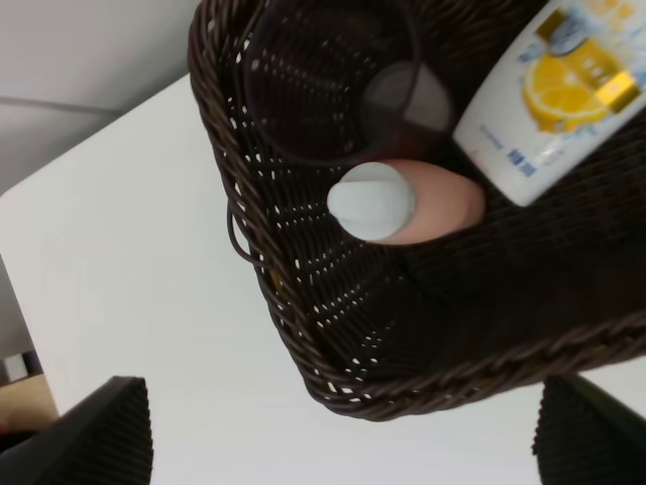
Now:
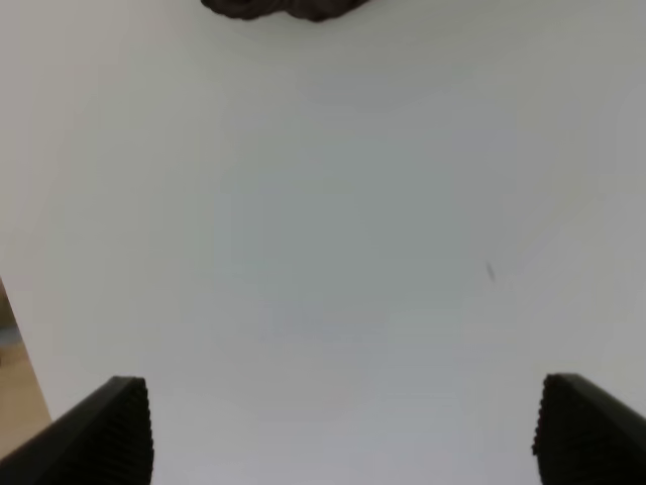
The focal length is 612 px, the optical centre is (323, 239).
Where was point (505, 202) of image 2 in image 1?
out of view
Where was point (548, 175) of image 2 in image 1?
out of view
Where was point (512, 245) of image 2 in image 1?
out of view
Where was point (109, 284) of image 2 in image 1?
out of view
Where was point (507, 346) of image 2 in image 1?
out of view
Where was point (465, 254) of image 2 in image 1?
out of view
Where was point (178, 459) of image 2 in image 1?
out of view
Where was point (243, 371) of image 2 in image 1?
out of view
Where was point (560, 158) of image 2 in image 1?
out of view
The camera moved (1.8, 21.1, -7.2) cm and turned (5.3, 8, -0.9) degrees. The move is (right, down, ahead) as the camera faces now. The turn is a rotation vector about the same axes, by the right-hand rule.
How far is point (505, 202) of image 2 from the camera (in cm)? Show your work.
Match in image 1: out of view, so can't triangulate
Depth: about 37.7 cm
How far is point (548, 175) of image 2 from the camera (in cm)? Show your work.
Match in image 1: out of view, so can't triangulate
Depth: about 37.0 cm
